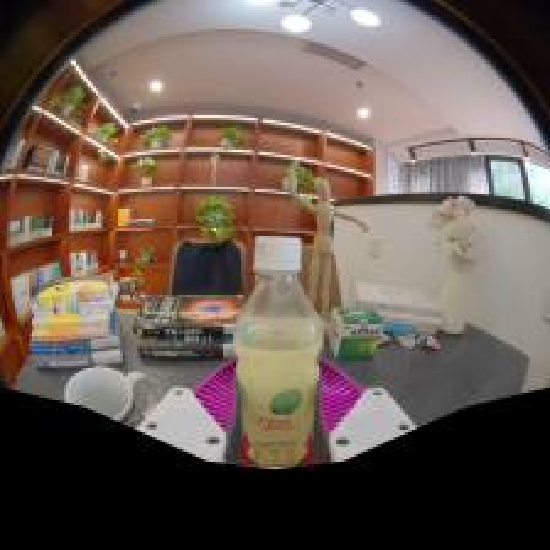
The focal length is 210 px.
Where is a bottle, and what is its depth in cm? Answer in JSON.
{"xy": [278, 337], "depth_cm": 9.6}
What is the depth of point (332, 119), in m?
2.023
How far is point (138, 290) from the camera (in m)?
2.173
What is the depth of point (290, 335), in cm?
9.7
